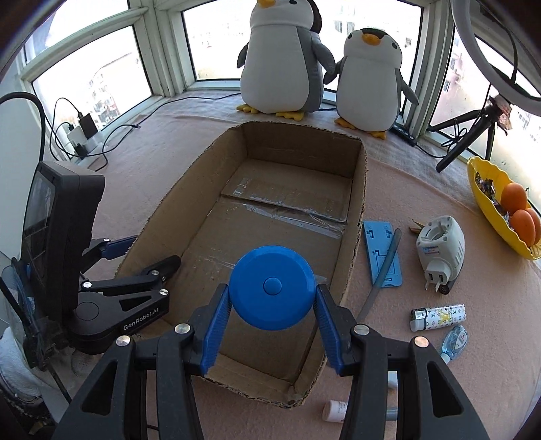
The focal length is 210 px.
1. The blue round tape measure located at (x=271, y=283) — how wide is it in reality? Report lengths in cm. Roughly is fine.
Side to side, the width of the blue round tape measure located at (x=271, y=283) is about 5 centimeters.
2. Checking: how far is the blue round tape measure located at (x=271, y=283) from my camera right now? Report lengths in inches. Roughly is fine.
The distance from the camera to the blue round tape measure located at (x=271, y=283) is 4 inches.
